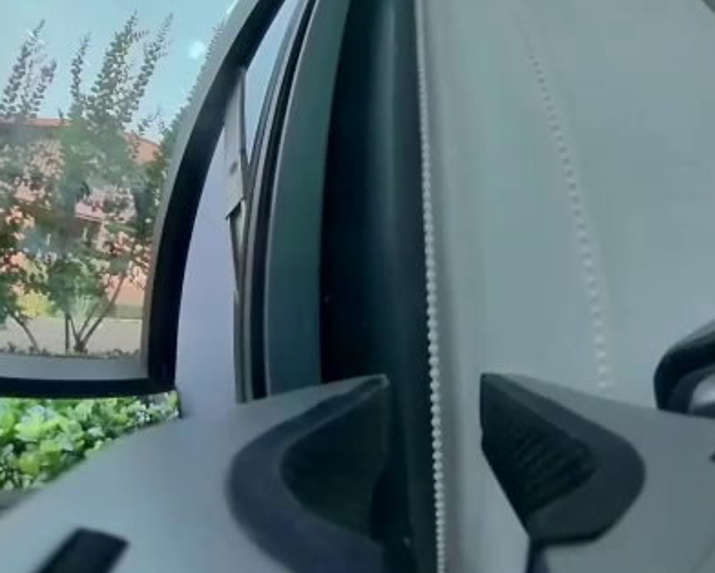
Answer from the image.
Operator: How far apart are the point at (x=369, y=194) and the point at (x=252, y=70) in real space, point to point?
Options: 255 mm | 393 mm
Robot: 255 mm
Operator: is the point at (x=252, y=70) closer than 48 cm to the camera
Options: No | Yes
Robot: Yes
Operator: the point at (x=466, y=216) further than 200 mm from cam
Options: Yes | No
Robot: No
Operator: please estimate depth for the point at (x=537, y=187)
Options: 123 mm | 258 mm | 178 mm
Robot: 123 mm
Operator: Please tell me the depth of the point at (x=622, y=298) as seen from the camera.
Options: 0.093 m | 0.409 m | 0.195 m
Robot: 0.093 m
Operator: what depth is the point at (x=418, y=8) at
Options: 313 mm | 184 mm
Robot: 184 mm
